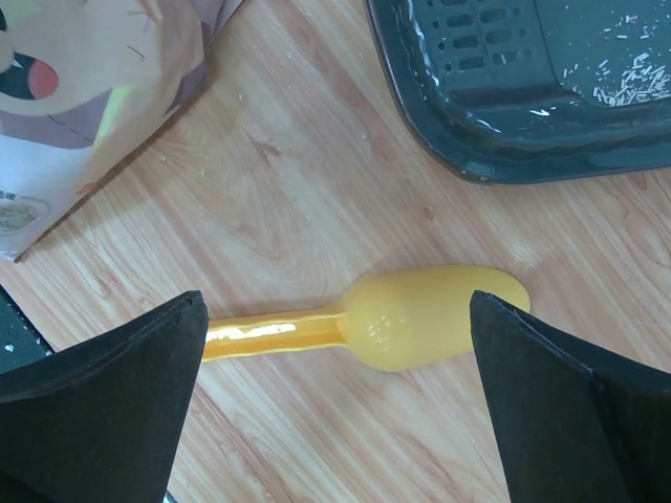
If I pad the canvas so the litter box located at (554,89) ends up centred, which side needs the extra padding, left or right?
Right.
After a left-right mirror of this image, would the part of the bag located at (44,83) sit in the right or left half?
Right.
